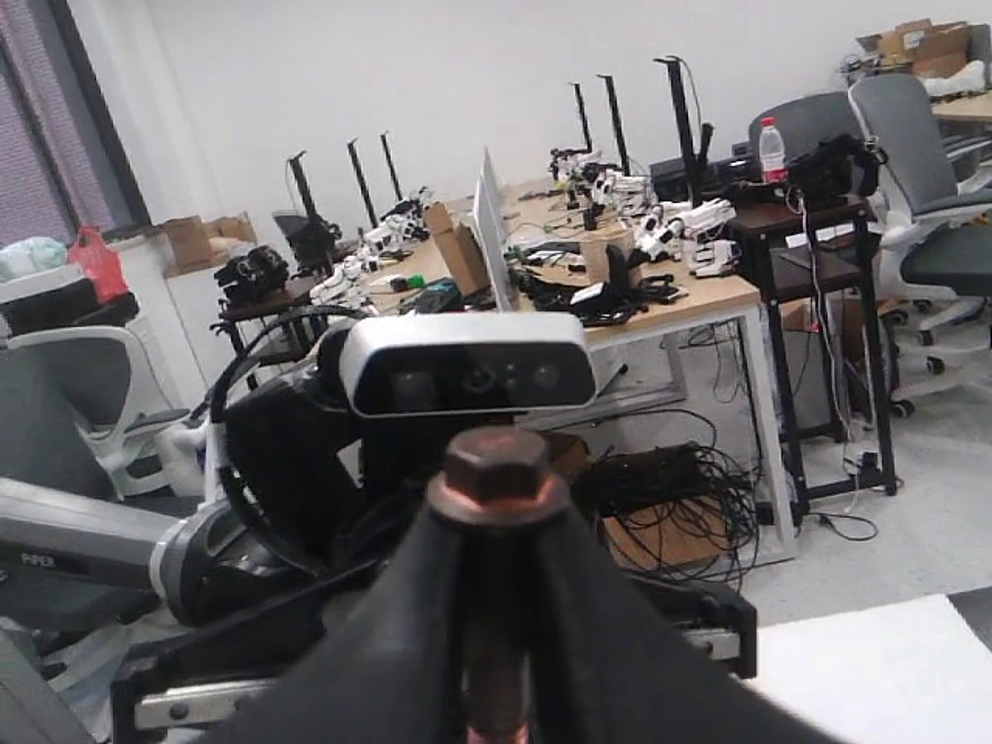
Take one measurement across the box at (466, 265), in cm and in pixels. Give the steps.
Actual size ≈ 20.1 cm
Edge pixels: (450, 229), (477, 290)
Apparent size = √((477 − 450)² + (290 − 229)²) = 67 px
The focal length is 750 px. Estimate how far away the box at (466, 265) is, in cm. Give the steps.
Distance = focal length × actual size ÷ apparent size = 750 × 20.1 ÷ 67 = 225.0 cm
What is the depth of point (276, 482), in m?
0.272
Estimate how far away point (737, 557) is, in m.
1.995
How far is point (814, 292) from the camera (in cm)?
201.8
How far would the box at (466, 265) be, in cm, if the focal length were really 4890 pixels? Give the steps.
Distance = focal length × actual size ÷ apparent size = 4890 × 20.1 ÷ 67 = 1467.0 cm
